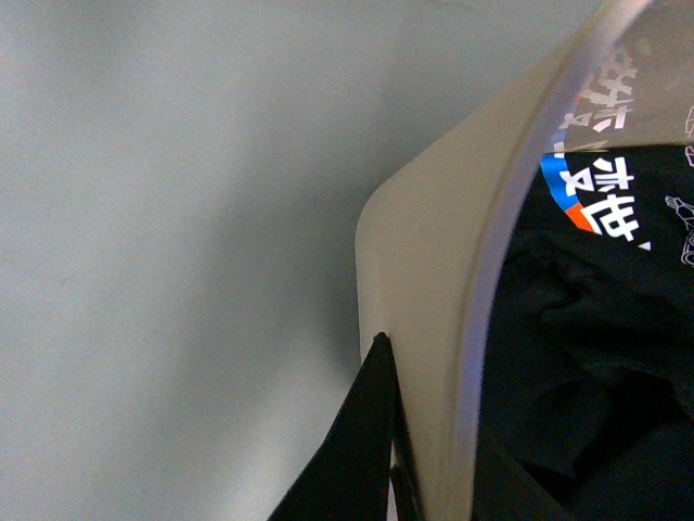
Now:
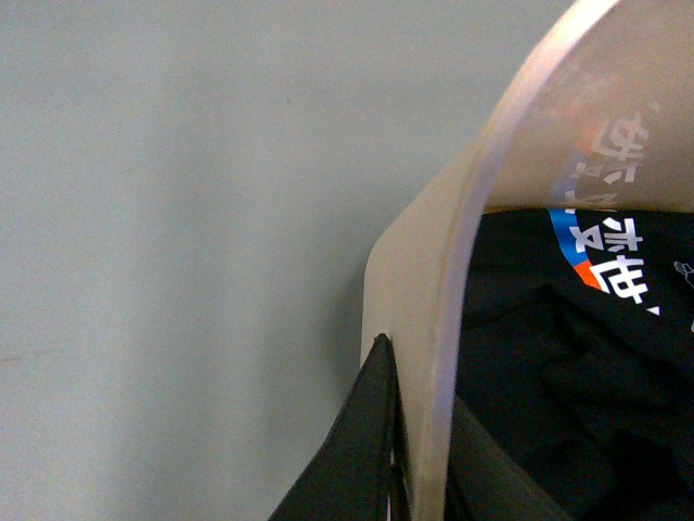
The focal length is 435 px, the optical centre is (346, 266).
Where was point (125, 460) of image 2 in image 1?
[122, 272]
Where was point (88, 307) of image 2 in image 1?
[52, 118]
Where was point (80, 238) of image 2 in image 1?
[24, 36]
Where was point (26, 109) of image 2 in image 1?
out of view
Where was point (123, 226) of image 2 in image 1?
[71, 19]
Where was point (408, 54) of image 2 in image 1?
out of view
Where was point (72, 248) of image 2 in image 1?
[16, 48]
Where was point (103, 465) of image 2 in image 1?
[101, 277]
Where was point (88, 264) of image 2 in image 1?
[41, 67]
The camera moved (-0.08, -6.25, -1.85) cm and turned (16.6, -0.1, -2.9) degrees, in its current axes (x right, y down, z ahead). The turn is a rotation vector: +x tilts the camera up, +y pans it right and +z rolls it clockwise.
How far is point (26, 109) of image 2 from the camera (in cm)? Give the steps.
Same point in image 1: out of view, so can't triangulate
Depth ≈ 42.4 cm
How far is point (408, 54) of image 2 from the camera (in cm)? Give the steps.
Same point in image 1: out of view, so can't triangulate
Depth ≈ 46.1 cm
